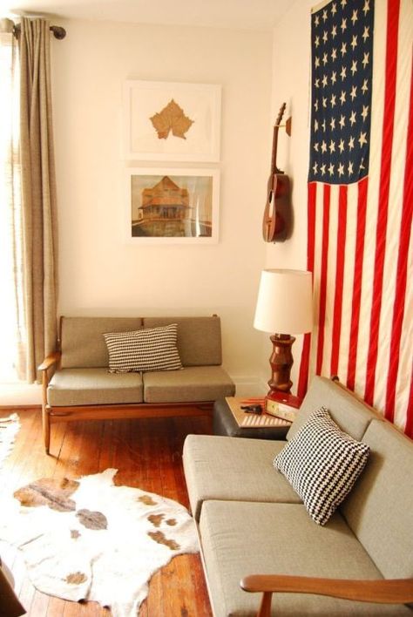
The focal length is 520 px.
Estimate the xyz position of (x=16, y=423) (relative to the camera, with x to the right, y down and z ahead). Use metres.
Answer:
(-1.41, 0.85, 3.82)

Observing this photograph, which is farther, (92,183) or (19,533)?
(92,183)

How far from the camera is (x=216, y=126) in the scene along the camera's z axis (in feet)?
12.9

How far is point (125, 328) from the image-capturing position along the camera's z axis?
388 cm

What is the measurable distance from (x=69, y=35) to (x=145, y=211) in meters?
1.35

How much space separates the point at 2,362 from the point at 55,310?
65 cm

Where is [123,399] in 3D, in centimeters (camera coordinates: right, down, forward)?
(-55, 60, 338)

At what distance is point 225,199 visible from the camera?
409 cm

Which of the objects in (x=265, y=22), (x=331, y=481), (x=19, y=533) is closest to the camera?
(x=331, y=481)

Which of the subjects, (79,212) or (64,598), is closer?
(64,598)

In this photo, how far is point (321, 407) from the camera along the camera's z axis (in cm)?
242

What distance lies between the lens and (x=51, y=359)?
11.9 feet

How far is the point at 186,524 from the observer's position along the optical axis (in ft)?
8.63

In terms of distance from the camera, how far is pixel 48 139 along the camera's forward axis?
12.1 ft

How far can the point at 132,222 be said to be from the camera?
3.98 meters

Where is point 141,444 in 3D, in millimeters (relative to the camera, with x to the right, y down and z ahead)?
(-446, 937, 3549)

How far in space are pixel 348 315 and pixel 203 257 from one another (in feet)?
5.57

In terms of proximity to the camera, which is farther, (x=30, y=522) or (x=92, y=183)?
(x=92, y=183)

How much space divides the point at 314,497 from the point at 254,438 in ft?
2.39

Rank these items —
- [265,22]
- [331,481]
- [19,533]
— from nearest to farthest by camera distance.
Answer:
[331,481] → [19,533] → [265,22]

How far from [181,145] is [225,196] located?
0.52 m

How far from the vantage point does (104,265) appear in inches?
159

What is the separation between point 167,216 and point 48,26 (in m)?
1.54
